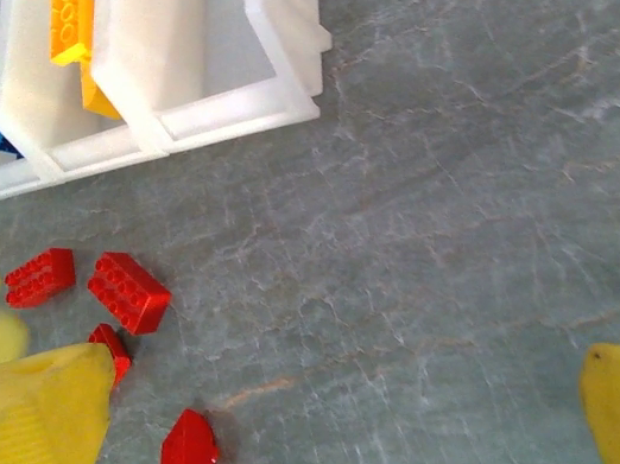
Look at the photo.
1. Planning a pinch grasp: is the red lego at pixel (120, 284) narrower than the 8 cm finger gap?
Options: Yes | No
Yes
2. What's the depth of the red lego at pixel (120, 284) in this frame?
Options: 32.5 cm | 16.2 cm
32.5 cm
